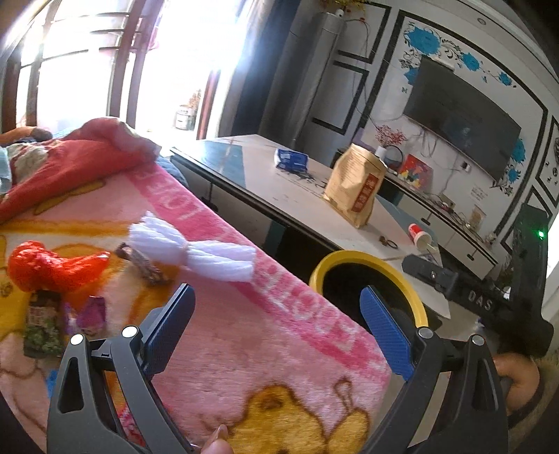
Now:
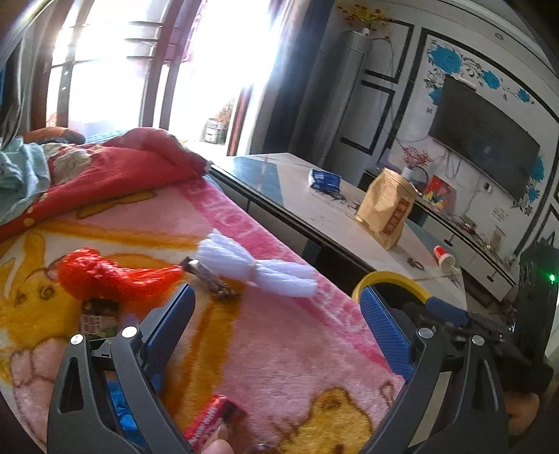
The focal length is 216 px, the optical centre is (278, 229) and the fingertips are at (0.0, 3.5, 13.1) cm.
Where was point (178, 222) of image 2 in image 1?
[122, 209]
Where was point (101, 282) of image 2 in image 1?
[40, 273]
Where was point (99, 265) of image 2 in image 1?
[39, 257]
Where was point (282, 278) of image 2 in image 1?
[213, 261]
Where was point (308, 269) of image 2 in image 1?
[248, 250]
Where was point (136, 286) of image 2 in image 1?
[67, 274]
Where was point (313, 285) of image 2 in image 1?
[249, 268]
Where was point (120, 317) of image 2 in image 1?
[61, 307]
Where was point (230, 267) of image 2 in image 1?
[160, 250]
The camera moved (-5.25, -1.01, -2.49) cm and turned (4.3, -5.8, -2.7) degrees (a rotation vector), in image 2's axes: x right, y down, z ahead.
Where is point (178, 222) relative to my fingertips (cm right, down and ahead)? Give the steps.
Same point in image 1: (122, 209)
Lens distortion: too large to triangulate
Estimated depth ≈ 31.9 cm
Right of the camera ≈ -16.0 cm
Down from the camera ≈ -1.2 cm
From the fingertips = (right, down, depth) - fingertips = (-16.0, -1.2, 31.9) - (0.0, 3.5, 13.1) = (-16.0, -4.7, 18.8) cm
Would closing now pinch that exact spot? no
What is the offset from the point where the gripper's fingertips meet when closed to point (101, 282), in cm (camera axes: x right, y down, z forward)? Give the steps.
Same point in image 1: (40, 273)
Lens distortion: too large to triangulate
Estimated depth ≈ 14.8 cm
Right of the camera ≈ -16.8 cm
Down from the camera ≈ 5.1 cm
From the fingertips = (right, down, depth) - fingertips = (-16.8, 5.1, 14.8) - (0.0, 3.5, 13.1) = (-16.8, 1.6, 1.7) cm
Would closing now pinch that exact spot? no
